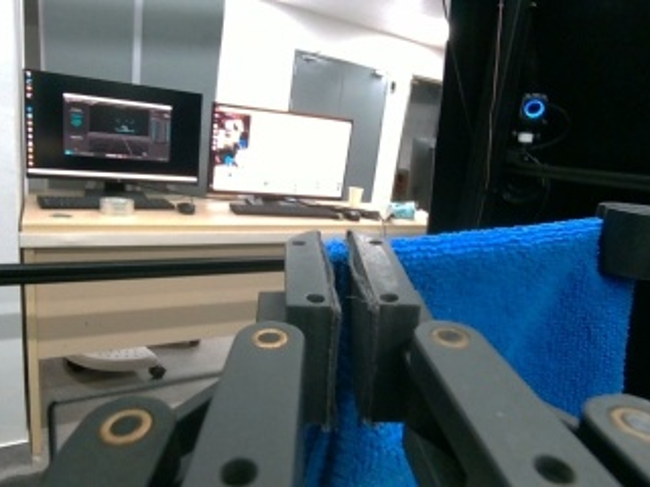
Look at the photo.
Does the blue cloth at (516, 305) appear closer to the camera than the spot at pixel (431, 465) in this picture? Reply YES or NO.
NO
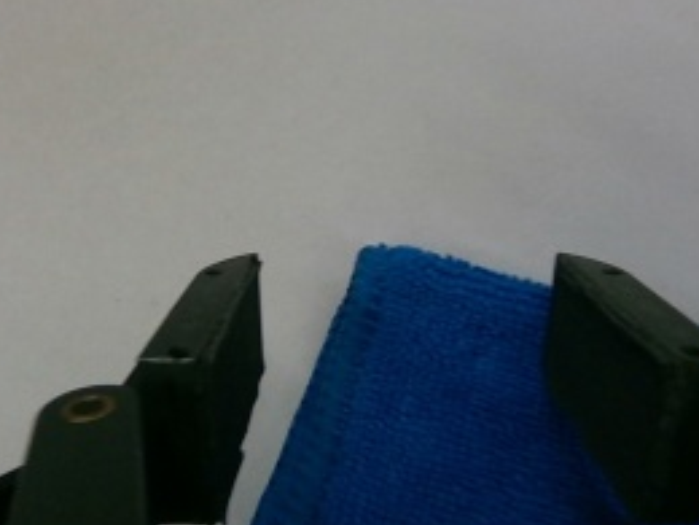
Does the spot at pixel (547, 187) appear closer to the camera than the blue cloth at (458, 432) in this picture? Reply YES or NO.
NO
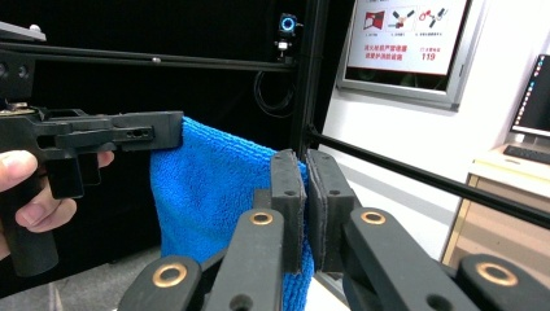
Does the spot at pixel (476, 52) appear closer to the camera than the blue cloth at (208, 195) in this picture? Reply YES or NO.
NO
